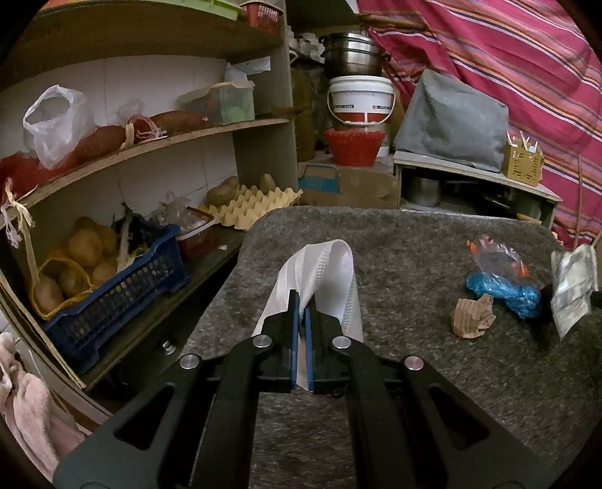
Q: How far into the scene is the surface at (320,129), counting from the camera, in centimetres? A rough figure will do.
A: Somewhere near 101 cm.
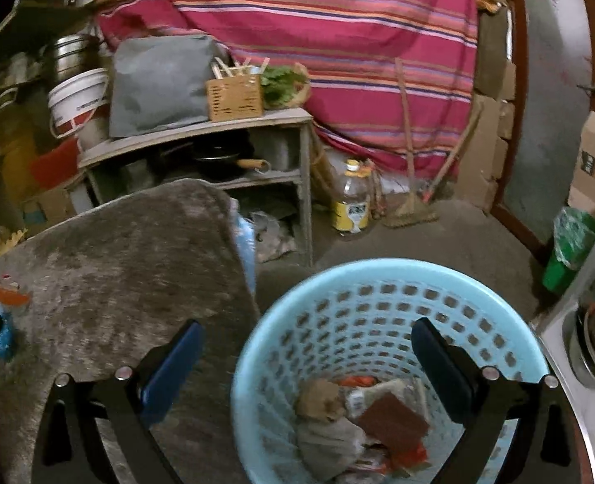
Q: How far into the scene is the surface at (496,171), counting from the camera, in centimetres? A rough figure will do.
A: Somewhere near 110 cm.
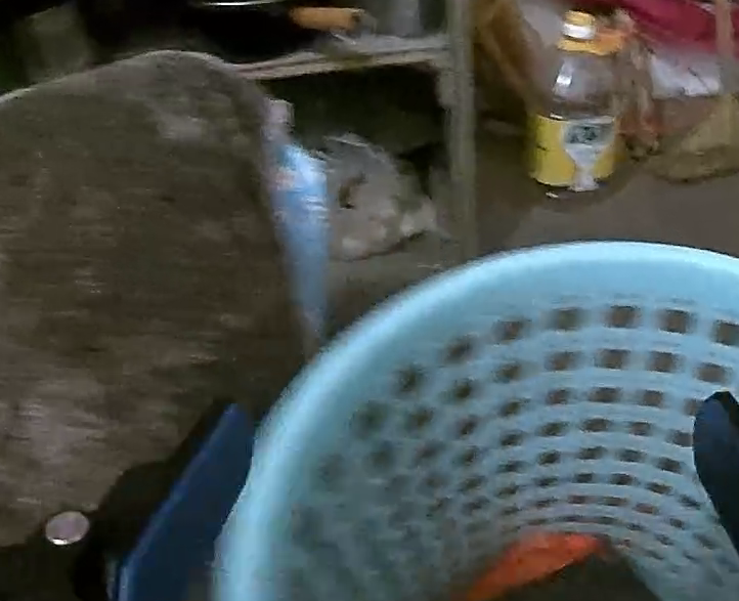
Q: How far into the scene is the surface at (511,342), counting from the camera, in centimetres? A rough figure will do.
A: Somewhere near 25 cm.
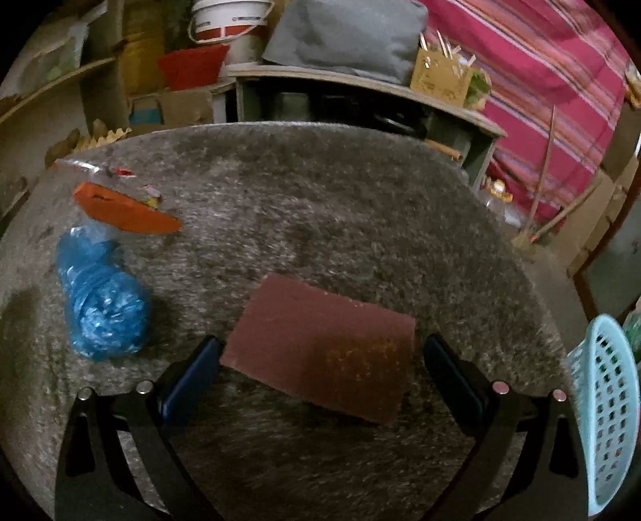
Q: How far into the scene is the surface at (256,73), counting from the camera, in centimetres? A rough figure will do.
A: Somewhere near 50 cm.
